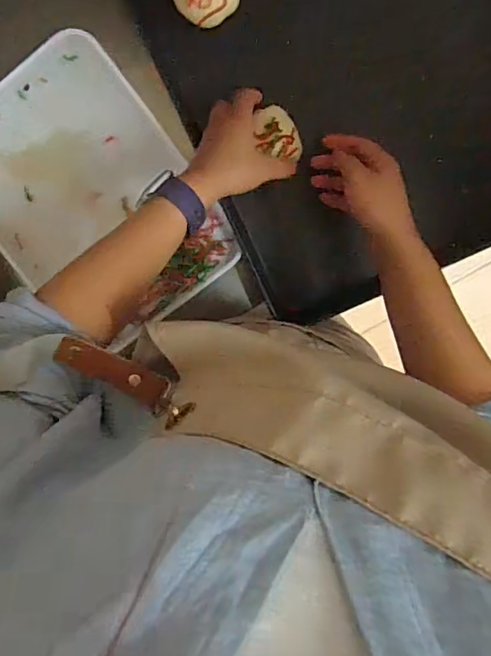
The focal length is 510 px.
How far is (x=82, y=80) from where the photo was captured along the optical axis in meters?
0.525

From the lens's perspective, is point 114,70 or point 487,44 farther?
point 487,44

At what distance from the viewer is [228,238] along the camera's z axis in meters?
0.587

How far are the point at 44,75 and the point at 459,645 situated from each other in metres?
0.588

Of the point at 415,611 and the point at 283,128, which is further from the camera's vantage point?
the point at 283,128

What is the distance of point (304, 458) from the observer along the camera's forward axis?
245mm

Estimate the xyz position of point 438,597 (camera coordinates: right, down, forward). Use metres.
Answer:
(0.069, 0.096, 0.210)

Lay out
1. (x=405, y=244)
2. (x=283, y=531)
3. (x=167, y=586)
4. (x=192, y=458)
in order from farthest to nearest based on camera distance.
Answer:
(x=405, y=244) > (x=192, y=458) > (x=283, y=531) > (x=167, y=586)

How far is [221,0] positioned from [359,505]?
498 millimetres

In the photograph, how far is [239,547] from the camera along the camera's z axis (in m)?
0.207

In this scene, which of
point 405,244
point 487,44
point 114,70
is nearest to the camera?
point 405,244

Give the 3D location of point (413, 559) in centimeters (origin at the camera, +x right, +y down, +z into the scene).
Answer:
(6.3, 8.7, 21.8)

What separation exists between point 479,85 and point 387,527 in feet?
1.917

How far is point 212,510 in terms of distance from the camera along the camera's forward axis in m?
0.213

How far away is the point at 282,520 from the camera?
0.217 metres

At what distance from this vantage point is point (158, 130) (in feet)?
1.773

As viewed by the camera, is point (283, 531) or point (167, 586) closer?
point (167, 586)

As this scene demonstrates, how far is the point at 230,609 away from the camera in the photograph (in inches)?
7.56

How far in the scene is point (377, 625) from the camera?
0.197 metres

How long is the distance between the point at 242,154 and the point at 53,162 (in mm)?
237

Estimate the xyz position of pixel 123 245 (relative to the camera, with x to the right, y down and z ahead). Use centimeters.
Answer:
(-9.6, -6.5, 38.8)

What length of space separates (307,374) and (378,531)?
0.081 meters

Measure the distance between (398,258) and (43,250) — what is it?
40.1cm
